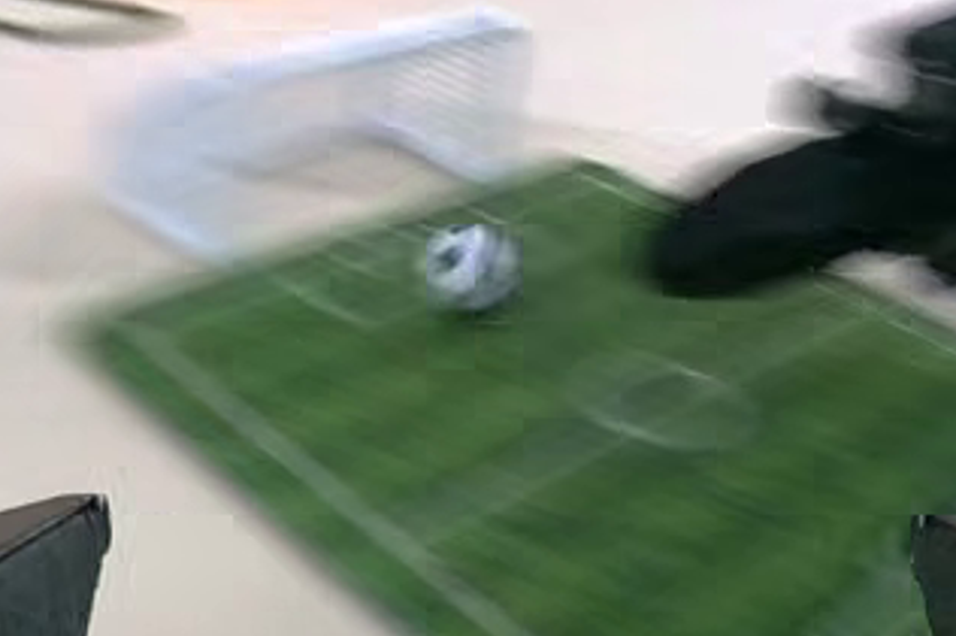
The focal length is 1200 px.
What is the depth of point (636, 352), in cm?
31.1
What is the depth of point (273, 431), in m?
0.272
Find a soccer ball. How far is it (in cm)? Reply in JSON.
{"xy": [470, 268], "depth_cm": 31.8}
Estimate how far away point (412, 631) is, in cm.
22.3
